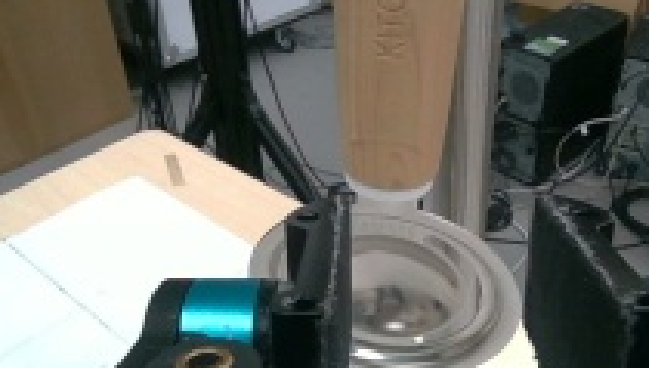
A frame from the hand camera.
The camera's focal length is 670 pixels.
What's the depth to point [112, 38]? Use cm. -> 199
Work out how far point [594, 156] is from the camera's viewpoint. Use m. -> 1.69
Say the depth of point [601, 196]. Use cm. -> 163
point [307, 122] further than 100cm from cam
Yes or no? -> yes
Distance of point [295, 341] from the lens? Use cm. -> 7
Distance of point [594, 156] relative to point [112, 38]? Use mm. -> 1371
